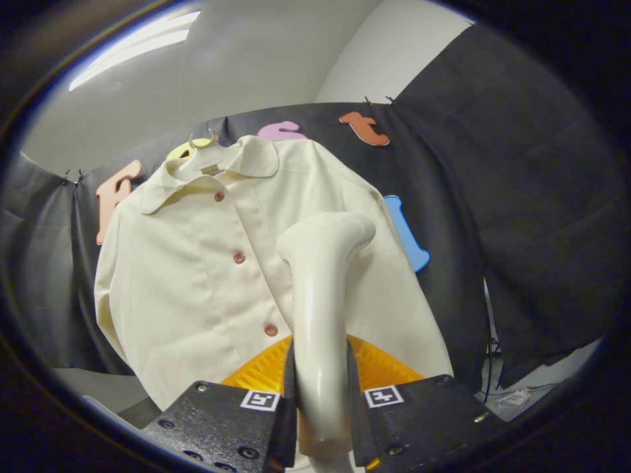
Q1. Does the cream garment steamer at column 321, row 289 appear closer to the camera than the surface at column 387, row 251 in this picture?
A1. Yes.

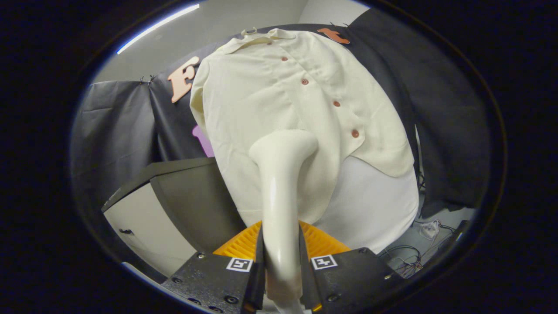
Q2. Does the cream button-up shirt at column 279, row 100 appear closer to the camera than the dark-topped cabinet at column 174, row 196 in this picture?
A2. No.

